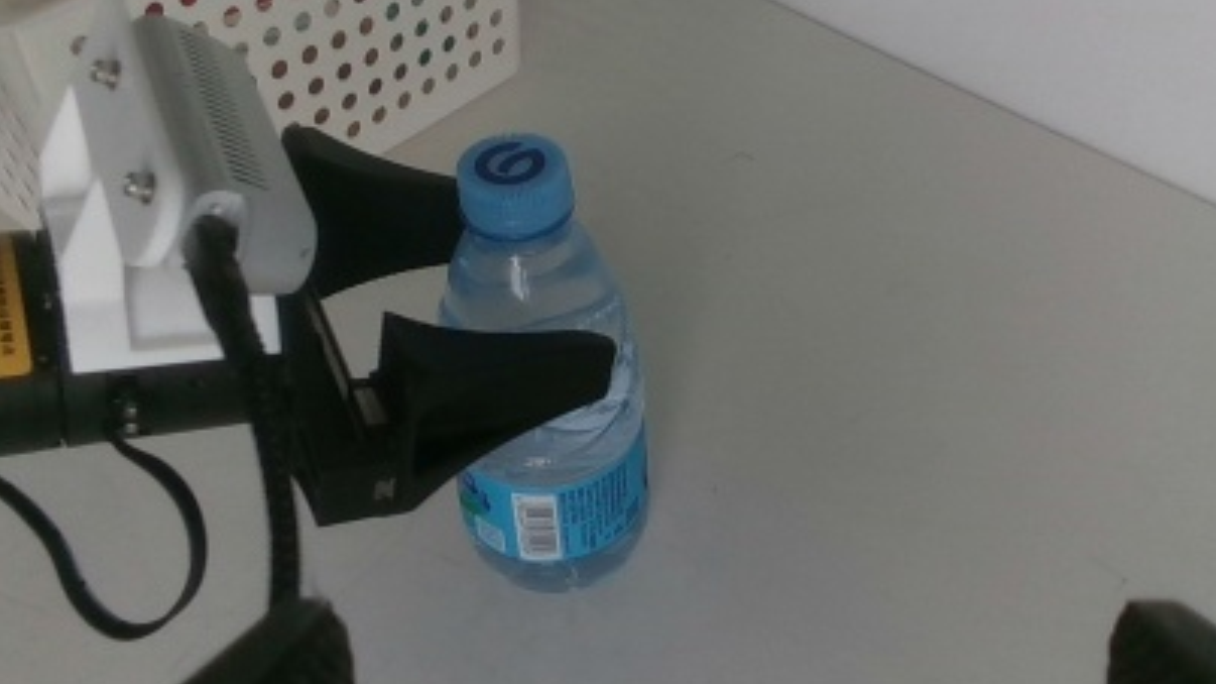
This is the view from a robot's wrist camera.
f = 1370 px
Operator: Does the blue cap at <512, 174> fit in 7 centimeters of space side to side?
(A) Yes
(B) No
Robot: (A)
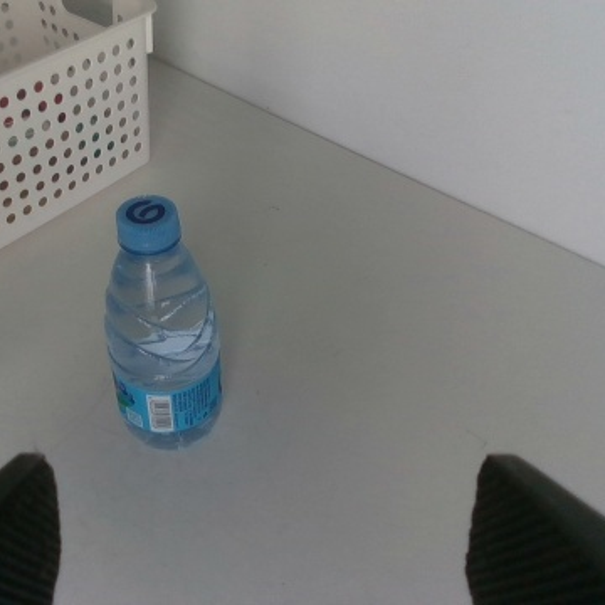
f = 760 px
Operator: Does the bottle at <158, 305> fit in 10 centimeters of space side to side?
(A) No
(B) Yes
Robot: (B)
